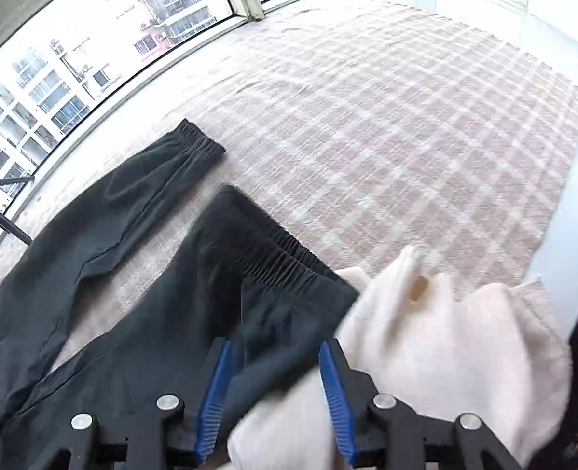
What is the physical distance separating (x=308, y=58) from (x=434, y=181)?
28.8cm

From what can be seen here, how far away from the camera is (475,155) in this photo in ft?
0.811

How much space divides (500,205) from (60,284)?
49.4 cm

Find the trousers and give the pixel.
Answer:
(133,317)

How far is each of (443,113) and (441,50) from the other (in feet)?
0.585

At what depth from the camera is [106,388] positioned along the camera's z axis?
0.684 feet

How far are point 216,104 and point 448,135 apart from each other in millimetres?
304

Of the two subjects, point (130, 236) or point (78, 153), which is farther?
point (78, 153)

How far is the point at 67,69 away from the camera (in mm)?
410

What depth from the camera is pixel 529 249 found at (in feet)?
0.624

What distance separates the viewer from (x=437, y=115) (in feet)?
0.926

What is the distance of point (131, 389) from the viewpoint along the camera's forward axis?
204mm

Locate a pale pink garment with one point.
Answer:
(419, 357)

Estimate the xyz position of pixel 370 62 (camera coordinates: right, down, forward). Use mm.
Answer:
(116, -245, 358)

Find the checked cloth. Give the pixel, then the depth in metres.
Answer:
[419, 116], 0.287 metres

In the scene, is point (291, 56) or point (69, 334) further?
point (291, 56)

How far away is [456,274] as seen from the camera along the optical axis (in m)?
0.199

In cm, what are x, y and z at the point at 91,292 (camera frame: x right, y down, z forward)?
(-22.4, 6.0, 28.0)

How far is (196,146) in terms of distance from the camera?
34.0cm

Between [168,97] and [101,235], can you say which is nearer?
[101,235]
